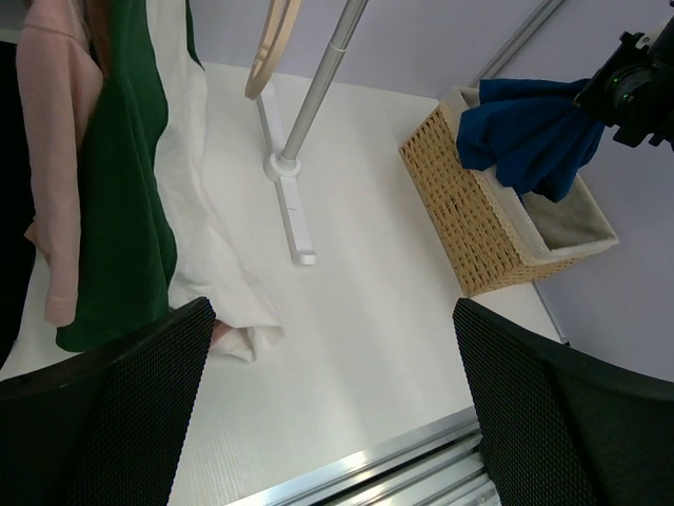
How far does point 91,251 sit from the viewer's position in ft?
0.918

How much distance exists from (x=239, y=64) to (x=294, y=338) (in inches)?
21.06

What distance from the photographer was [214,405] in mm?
485

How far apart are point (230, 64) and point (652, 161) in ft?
2.621

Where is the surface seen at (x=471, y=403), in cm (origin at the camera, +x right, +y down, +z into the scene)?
(21.4, 23.6, 65.9)

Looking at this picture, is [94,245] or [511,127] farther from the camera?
[511,127]

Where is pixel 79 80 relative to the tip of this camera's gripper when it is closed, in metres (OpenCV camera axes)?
(-0.122, -0.104, 0.045)

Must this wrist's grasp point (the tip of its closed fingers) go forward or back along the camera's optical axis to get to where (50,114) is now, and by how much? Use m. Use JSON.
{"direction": "forward", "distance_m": 0.050}

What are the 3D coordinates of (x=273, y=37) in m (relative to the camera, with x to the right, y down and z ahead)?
(-0.047, -0.158, 0.294)

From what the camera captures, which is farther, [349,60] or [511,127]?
[349,60]

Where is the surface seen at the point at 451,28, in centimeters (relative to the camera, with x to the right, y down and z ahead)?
(23.7, -47.8, 85.5)

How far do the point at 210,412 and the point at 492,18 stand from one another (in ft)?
3.022

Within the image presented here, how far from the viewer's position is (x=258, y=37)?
2.415 feet

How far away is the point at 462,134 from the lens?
68.6 cm

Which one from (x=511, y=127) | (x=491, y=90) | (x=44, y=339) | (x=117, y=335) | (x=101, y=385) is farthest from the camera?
(x=491, y=90)

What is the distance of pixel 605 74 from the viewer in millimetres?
493

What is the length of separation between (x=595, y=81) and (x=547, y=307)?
1.723 feet

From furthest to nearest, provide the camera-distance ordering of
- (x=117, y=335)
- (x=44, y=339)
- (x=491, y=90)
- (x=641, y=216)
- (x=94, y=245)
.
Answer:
(x=641, y=216)
(x=491, y=90)
(x=44, y=339)
(x=117, y=335)
(x=94, y=245)

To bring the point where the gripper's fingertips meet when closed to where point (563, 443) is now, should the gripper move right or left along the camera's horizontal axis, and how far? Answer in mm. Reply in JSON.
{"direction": "right", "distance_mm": 46}

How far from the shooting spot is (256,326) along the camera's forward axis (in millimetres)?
474

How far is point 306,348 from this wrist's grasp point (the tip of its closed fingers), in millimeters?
440

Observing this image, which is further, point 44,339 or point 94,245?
point 44,339

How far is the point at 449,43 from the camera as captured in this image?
892 millimetres

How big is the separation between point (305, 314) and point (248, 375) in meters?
0.123

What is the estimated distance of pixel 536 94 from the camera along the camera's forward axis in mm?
617

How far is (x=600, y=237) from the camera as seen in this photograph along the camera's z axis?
77.3cm

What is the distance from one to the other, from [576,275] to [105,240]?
35.38 inches
